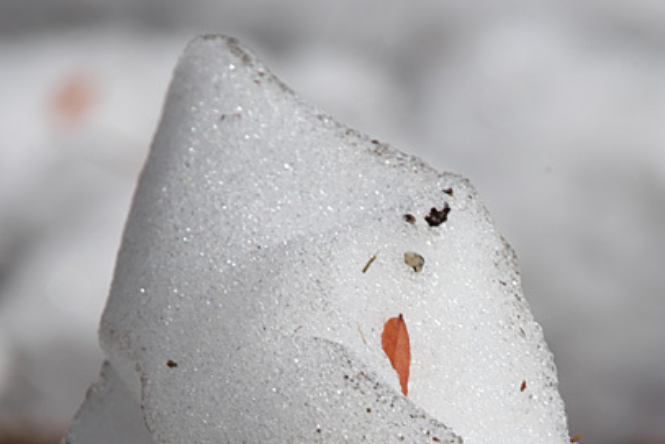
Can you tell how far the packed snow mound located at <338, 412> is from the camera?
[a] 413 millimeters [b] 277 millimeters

[b] 277 millimeters

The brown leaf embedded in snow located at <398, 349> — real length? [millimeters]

14 millimeters

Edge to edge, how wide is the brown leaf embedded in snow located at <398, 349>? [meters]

0.004 meters

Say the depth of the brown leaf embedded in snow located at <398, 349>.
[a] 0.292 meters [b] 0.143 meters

[a] 0.292 meters

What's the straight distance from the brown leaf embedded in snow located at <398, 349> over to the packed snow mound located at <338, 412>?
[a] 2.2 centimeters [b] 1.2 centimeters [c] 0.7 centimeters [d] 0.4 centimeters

[a] 2.2 centimeters

